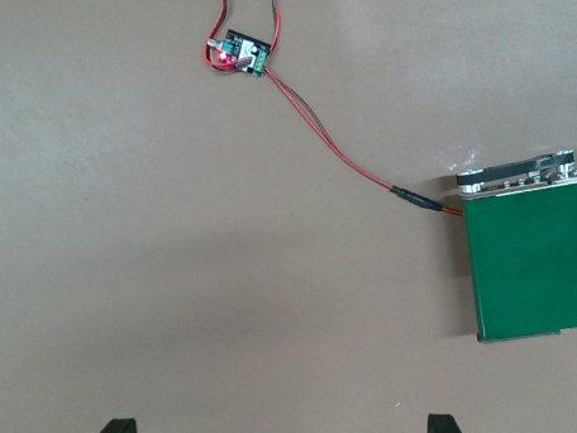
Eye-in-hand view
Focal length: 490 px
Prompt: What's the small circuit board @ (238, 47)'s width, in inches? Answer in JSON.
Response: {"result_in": 1.3}

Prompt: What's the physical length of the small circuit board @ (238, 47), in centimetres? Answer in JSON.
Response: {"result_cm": 5.2}

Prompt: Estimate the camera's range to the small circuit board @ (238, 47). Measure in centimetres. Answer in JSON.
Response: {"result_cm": 52.0}

